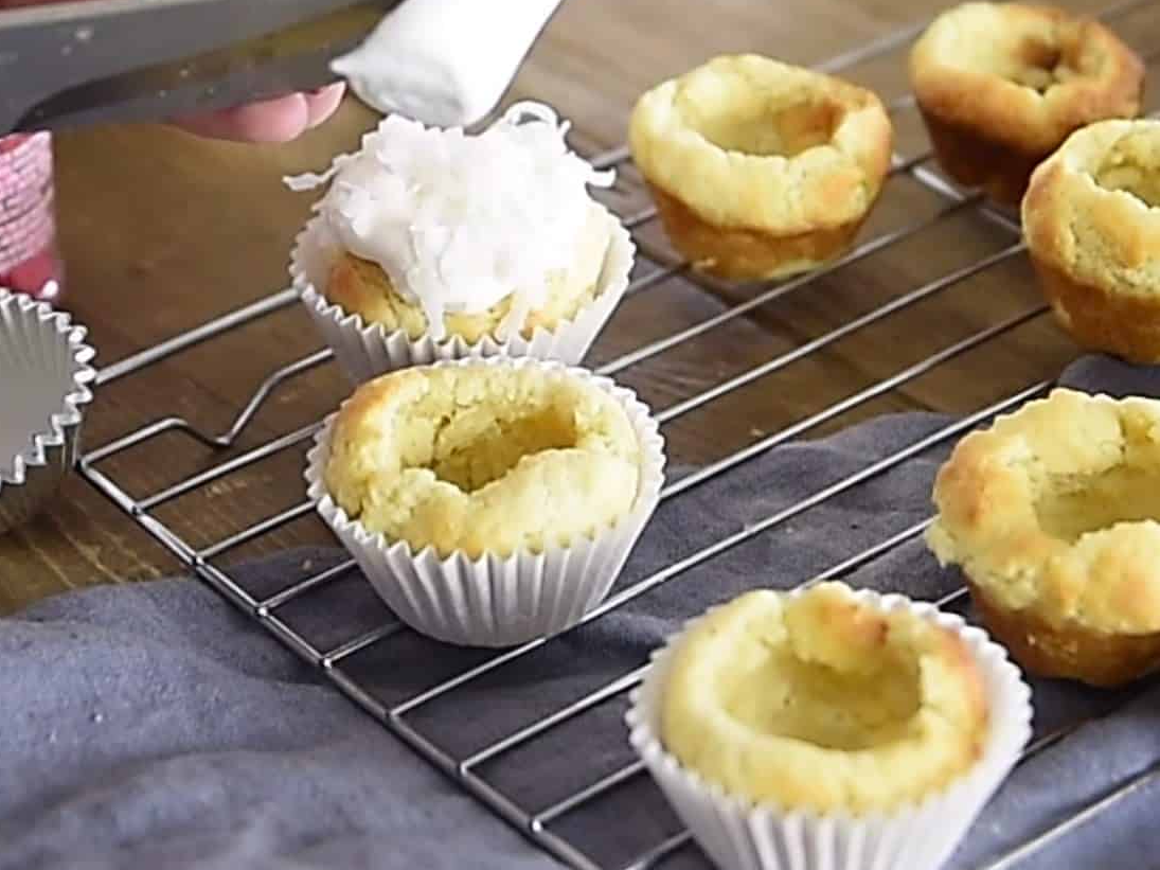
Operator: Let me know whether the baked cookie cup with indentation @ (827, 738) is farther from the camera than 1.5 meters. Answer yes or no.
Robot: no
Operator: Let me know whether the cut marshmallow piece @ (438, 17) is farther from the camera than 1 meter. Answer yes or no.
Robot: no
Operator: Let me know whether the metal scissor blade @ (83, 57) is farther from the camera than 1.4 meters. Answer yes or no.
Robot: no
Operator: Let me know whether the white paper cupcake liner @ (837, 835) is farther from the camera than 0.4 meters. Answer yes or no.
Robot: yes
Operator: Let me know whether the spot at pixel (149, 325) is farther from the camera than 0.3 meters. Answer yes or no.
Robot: yes
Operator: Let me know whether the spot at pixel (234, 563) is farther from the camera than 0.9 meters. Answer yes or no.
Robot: no
